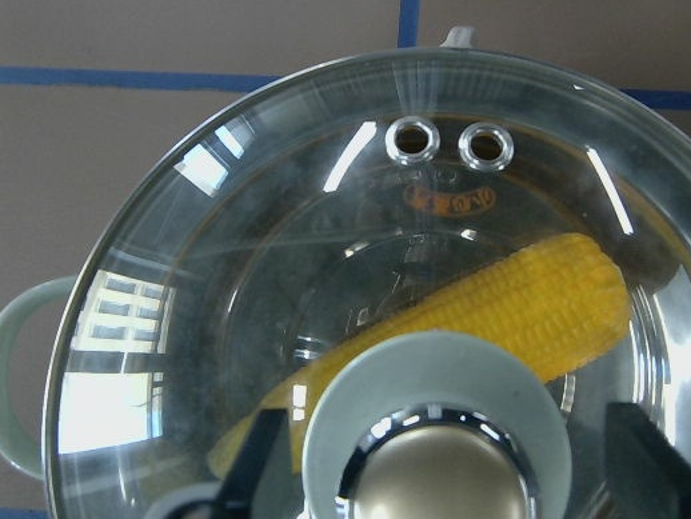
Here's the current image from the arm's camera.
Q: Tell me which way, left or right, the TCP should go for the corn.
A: right
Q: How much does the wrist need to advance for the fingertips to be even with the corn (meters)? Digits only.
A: 0.070
